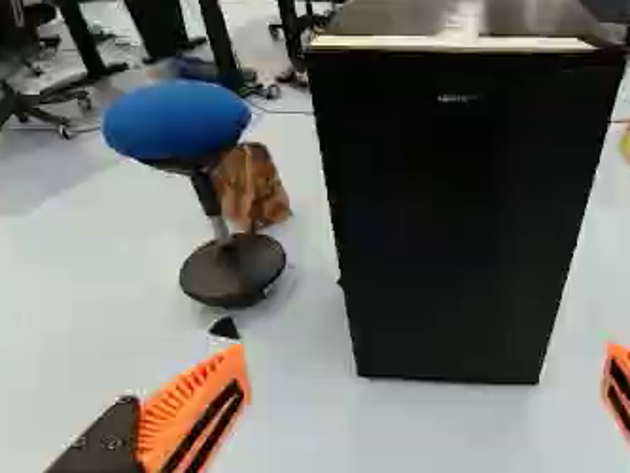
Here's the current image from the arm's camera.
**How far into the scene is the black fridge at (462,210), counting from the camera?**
0.751 m

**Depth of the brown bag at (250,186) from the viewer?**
1.589 m

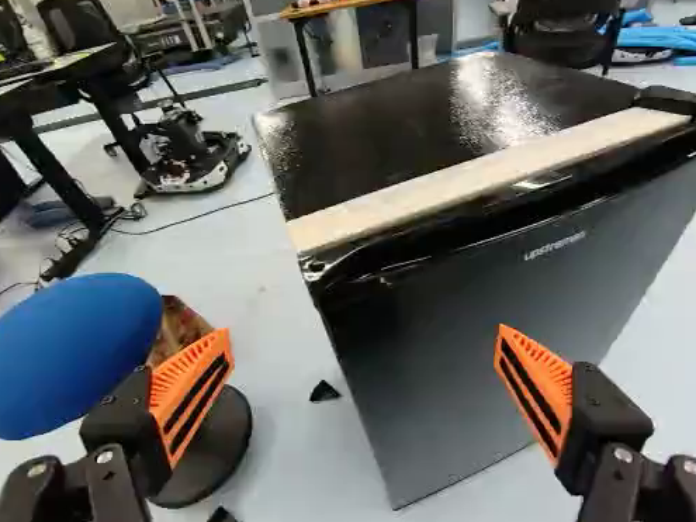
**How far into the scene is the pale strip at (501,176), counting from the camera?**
0.296 m

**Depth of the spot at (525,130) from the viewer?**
0.354 m

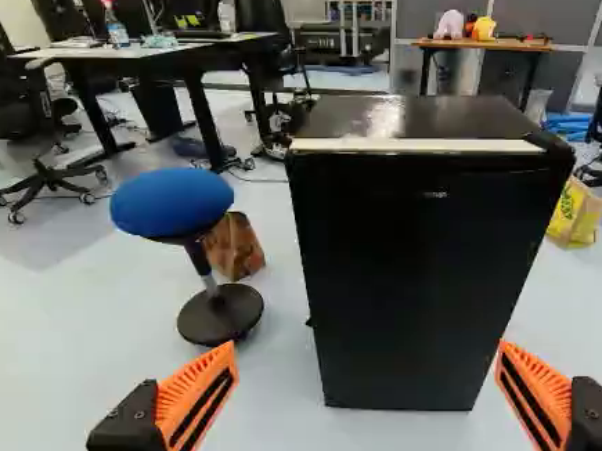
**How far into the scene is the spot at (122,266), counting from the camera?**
1.732 m

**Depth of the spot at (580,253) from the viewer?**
1.356 m

